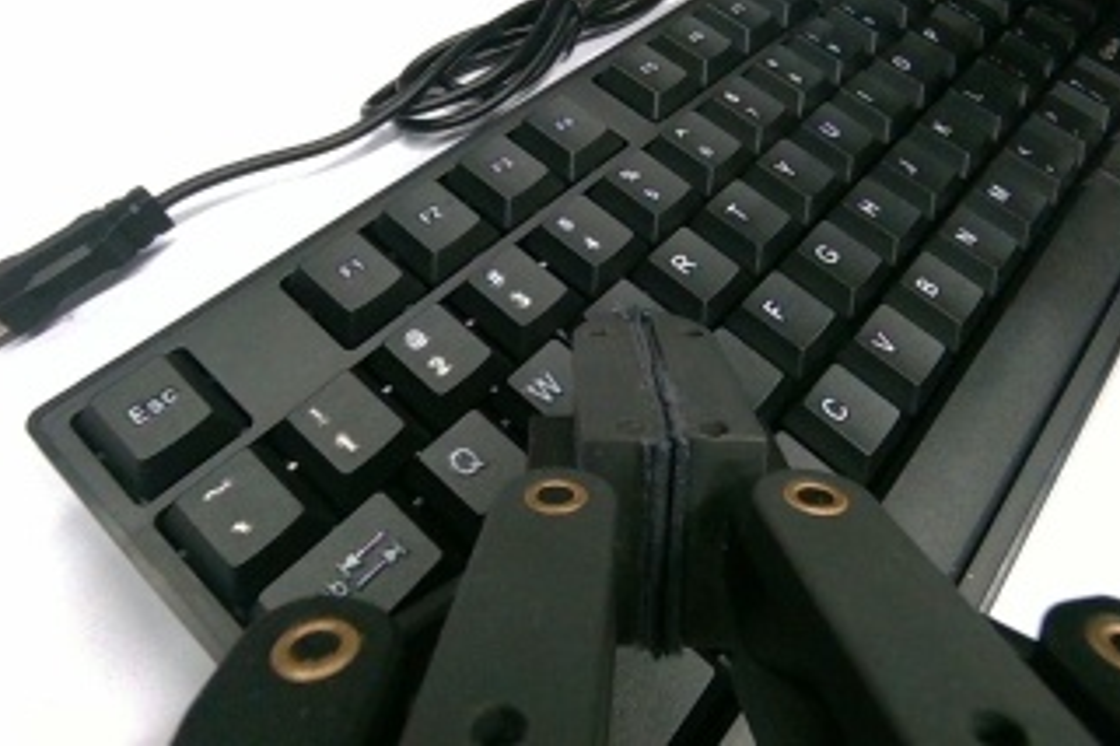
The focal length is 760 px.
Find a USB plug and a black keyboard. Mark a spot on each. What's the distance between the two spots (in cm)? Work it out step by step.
USB plug: at (43, 281), depth: about 13.8 cm
Black keyboard: at (873, 166), depth: about 17.5 cm
Gap in the image plane: about 16.9 cm
Depth gap = 17.5 - 13.8 = 3.7 cm
Straight-line distance = sqrt(gap in the image plane^2 + depth gap^2) = sqrt(16.9^2 + 3.7^2) = 17.3 cm
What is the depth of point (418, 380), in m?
0.12
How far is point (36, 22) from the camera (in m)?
0.19
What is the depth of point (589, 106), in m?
0.17
